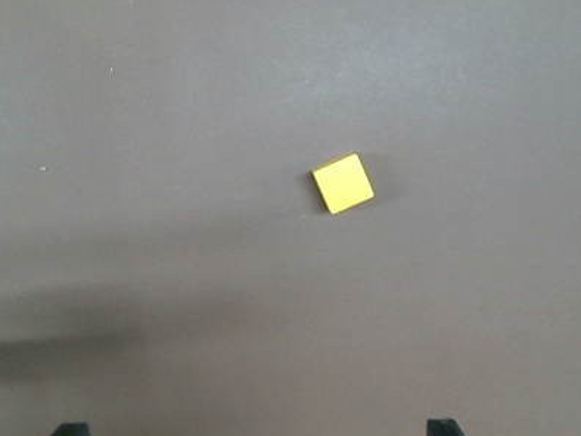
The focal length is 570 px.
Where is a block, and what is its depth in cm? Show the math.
Pixel: (344, 181)
Opposite edges: (333, 160), (353, 206)
Span in pixels = √((353 - 333)² + (206 - 160)²) = 50 px
Real span ≈ 5.4 cm
Distance = focal length · real span / span in pixels = 570 · 5.4 / 50 = 61.6 cm
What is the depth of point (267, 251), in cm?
66.6
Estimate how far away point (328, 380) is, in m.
0.692
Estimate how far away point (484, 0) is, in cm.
62.5
